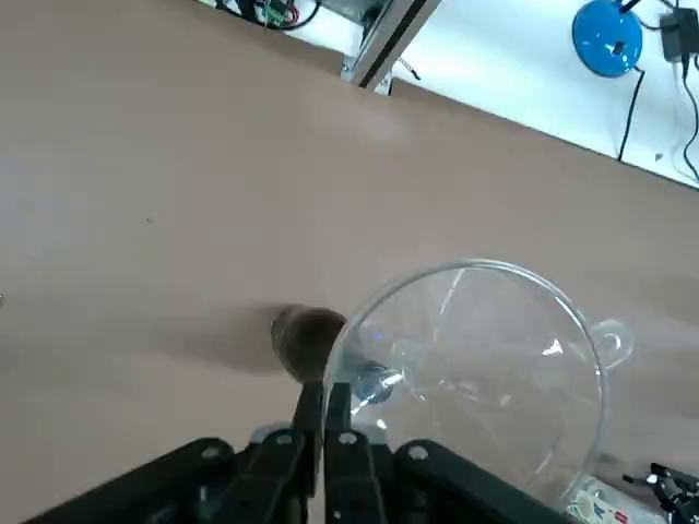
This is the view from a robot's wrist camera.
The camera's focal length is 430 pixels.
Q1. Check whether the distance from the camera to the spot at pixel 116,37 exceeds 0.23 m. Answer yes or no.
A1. yes

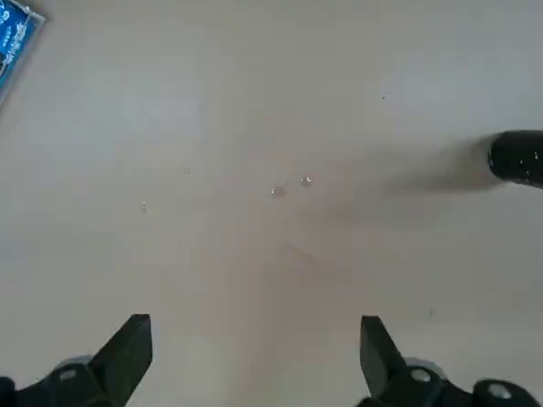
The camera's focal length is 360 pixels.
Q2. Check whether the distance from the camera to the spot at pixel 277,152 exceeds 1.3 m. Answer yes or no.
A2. no

